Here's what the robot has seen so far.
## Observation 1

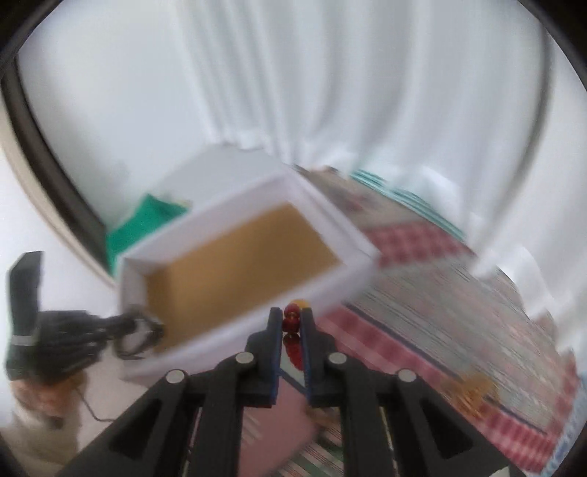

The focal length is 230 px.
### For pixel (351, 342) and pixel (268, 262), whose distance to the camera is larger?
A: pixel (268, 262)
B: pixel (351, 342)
A

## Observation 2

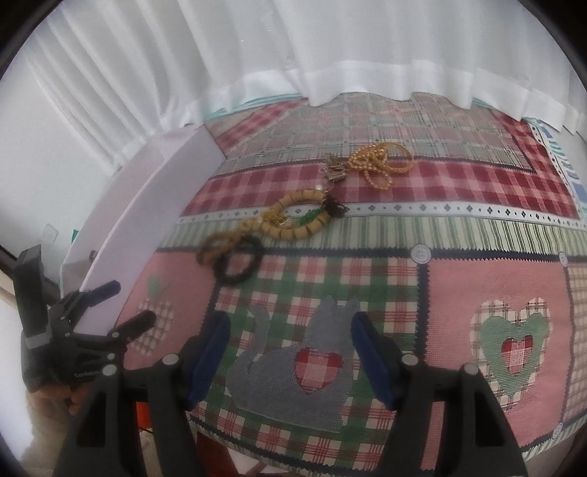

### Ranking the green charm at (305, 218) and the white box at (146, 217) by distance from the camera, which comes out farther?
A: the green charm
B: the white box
B

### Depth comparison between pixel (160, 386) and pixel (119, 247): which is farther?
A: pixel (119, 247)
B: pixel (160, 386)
A

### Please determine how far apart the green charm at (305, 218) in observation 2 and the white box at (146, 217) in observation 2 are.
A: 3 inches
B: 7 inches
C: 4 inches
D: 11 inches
D

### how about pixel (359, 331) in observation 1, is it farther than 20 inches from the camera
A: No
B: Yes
A

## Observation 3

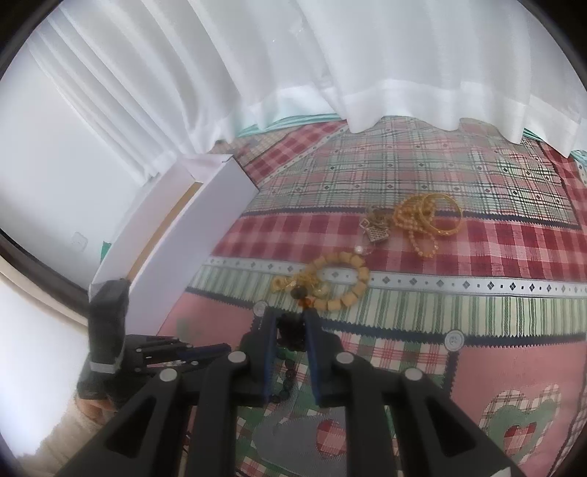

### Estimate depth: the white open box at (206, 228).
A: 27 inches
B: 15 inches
B

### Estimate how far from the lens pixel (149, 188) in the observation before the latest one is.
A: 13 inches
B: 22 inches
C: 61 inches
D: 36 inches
A

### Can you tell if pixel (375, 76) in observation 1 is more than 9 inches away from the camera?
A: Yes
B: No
A

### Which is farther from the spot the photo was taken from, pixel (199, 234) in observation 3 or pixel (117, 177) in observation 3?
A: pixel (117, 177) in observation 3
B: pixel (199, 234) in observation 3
A

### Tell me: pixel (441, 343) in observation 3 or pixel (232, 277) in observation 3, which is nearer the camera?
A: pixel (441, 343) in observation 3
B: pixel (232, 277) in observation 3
A

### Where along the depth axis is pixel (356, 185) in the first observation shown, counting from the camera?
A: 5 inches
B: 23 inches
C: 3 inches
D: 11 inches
B

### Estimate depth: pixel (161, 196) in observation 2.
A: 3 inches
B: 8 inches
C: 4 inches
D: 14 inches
D

